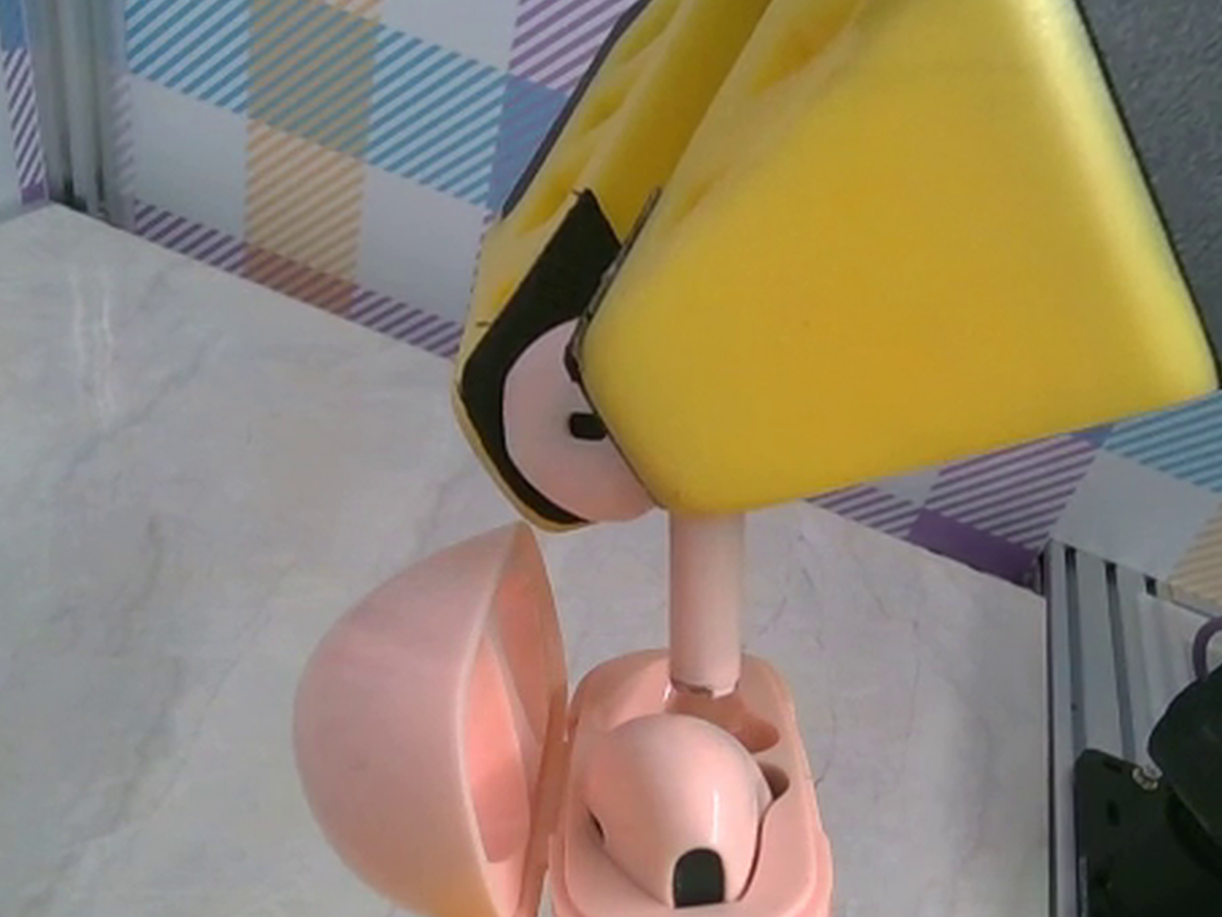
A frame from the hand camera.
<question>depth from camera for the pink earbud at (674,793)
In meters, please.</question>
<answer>0.072 m, roughly.</answer>
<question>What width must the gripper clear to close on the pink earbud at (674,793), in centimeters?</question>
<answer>That'd be about 1.2 cm.</answer>
